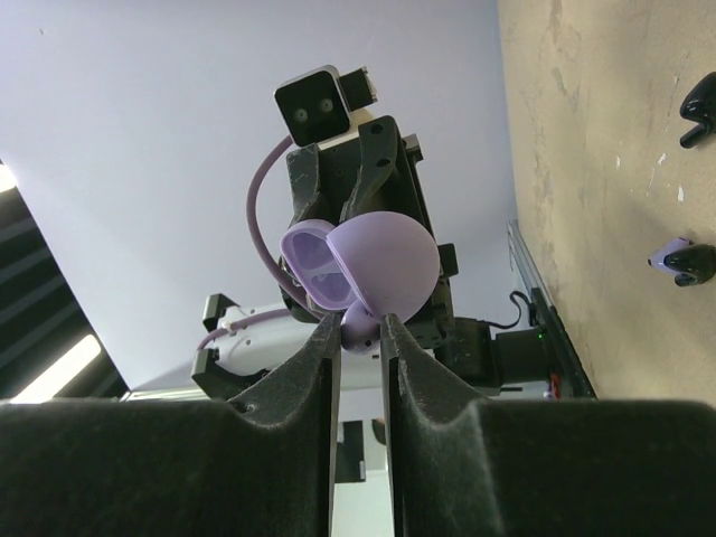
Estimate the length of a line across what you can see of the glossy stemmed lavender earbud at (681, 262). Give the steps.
Actual span ~ 2.1 cm
Edges: (681, 237), (681, 285)
Span in the image = 285 - 237 = 48 px
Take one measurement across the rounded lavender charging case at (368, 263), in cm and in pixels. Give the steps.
Actual span ~ 4.0 cm
Edges: (341, 224), (407, 320)
Span in the image = sqrt((407 - 341)**2 + (320 - 224)**2) = 116 px
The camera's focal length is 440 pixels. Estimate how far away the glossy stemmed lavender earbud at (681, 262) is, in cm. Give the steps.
Distance from the camera = focal length * actual span / span in the image = 440 * 2.1 / 48 = 19.2 cm
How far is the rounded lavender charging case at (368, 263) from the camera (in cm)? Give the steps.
Distance from the camera = focal length * actual span / span in the image = 440 * 4.0 / 116 = 15.2 cm
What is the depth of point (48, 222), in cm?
86.2
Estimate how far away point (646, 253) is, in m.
0.24
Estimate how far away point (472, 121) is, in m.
0.67
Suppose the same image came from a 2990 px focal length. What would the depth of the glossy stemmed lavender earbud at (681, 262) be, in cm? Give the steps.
Distance from the camera = focal length * actual span / span in the image = 2990 * 2.1 / 48 = 130.8 cm
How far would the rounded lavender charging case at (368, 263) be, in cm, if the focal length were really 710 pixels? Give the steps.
Distance from the camera = focal length * actual span / span in the image = 710 * 4.0 / 116 = 24.5 cm
